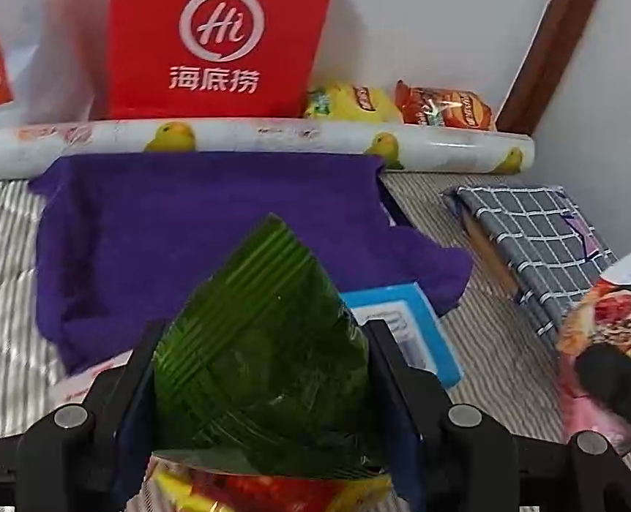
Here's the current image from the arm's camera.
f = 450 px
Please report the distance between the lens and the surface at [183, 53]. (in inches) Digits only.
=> 16.1
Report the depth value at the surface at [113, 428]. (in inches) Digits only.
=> 2.8
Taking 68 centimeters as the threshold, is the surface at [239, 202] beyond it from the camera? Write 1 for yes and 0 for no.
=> 0
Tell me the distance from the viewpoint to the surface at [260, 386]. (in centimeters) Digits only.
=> 7.6
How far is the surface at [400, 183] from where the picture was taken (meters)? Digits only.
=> 0.559
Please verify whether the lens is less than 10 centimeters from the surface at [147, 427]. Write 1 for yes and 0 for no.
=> 1
